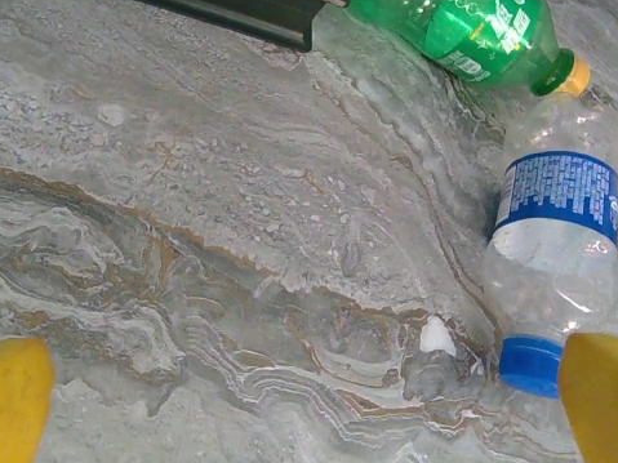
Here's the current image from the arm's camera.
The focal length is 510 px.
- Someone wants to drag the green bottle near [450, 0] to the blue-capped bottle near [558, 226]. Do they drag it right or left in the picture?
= right
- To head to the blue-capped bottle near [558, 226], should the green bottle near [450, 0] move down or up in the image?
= down
